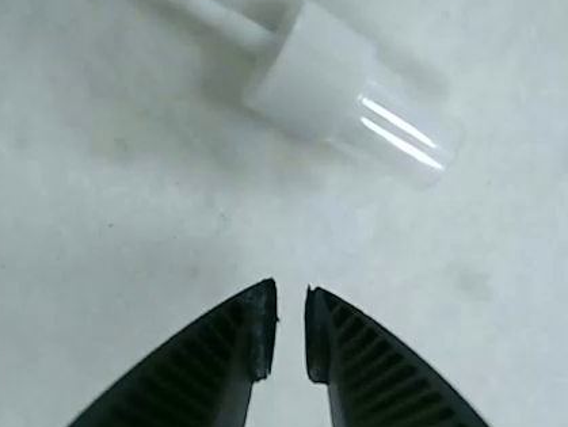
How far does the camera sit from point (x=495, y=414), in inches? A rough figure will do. 7
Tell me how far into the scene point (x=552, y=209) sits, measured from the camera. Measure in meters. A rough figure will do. 0.15
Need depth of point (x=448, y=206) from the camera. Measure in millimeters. 154
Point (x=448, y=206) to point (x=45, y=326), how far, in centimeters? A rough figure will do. 11
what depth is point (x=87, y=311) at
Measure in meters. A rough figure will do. 0.17
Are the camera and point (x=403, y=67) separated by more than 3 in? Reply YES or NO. YES.
